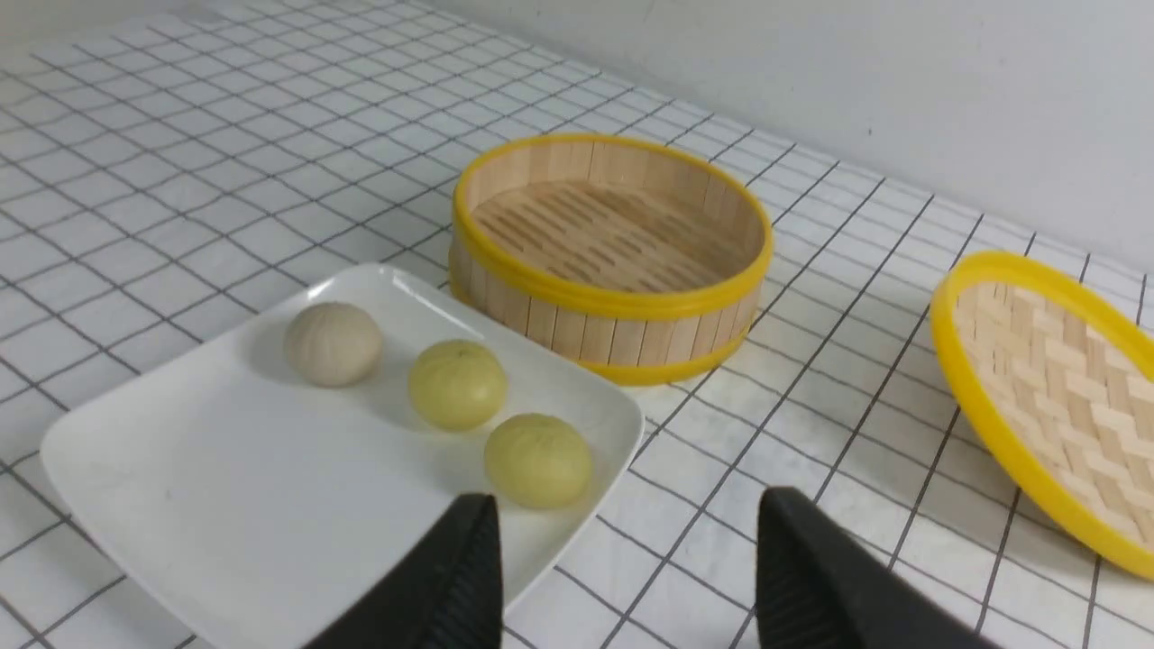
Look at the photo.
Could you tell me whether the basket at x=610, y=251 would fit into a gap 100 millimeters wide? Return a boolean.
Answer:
false
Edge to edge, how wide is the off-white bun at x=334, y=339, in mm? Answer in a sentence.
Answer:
It measures about 51 millimeters.
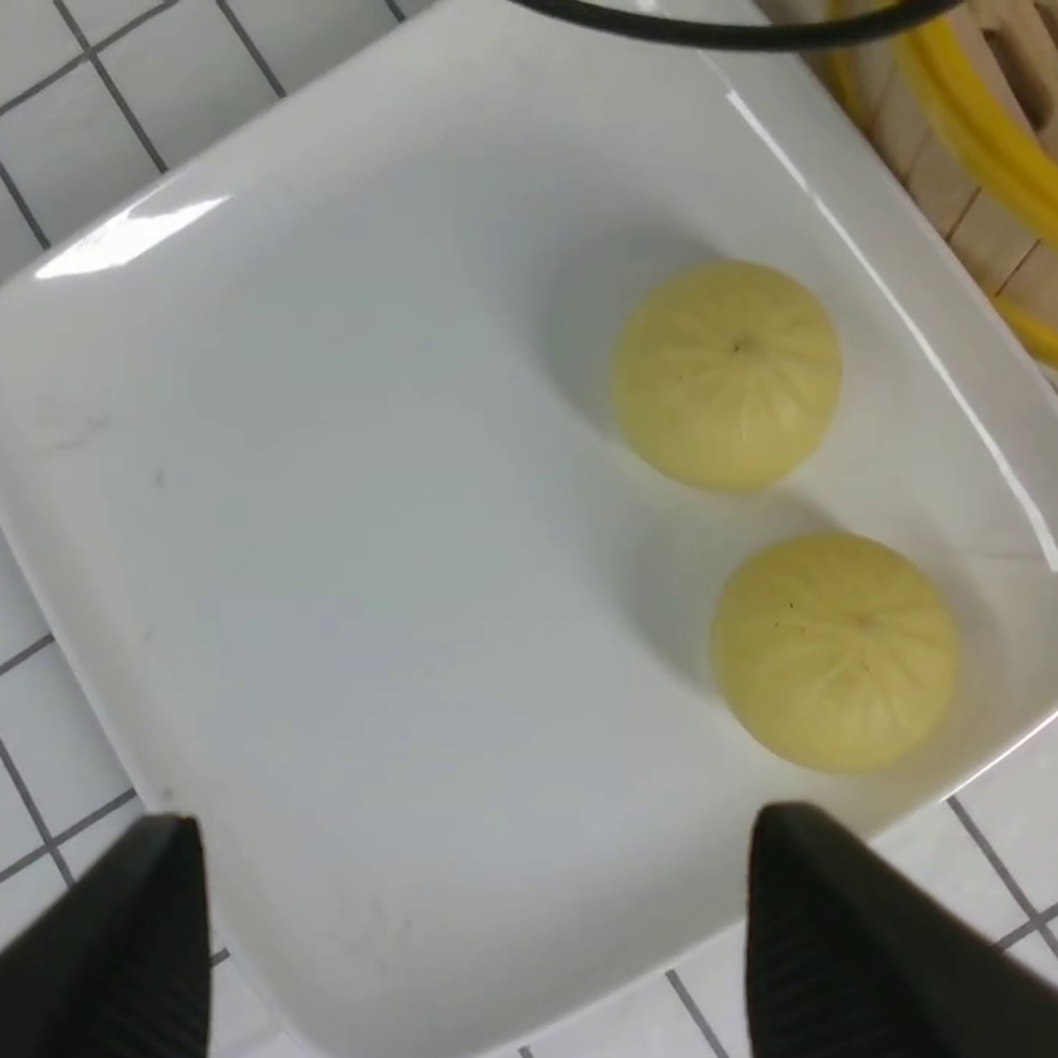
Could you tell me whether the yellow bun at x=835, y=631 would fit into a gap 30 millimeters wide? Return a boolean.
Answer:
false
